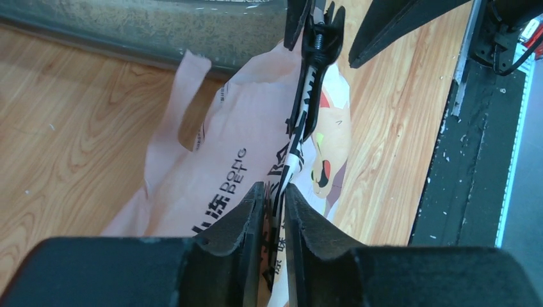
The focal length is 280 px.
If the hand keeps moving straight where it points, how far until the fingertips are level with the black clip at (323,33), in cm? 6.8 cm or so.
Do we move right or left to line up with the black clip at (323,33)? Right, as far as I can tell.
